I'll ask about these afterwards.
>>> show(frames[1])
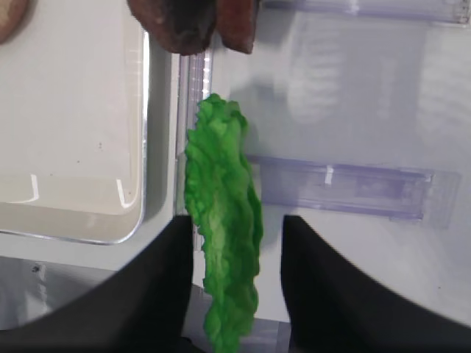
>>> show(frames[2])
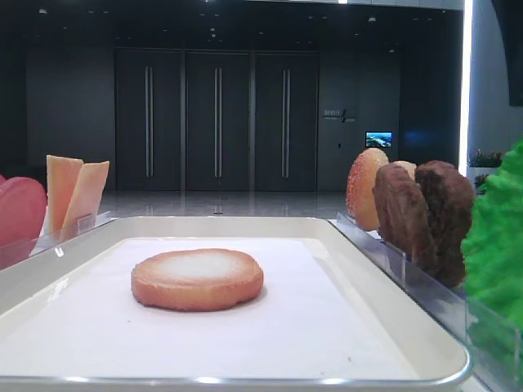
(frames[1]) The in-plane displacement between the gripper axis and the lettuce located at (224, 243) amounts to 0.5 cm left and 2.7 cm down.
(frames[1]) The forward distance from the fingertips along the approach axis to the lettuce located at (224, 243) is 3.7 cm.
